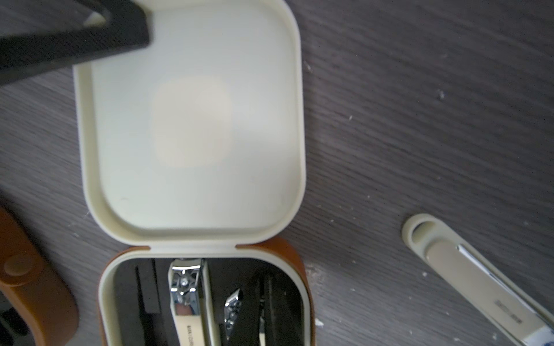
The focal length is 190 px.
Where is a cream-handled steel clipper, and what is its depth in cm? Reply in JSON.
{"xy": [479, 285], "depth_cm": 8.9}
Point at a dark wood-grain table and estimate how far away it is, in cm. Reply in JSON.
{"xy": [419, 89], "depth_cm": 8.7}
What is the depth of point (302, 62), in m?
0.087
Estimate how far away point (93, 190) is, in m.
0.097
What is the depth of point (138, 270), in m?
0.094
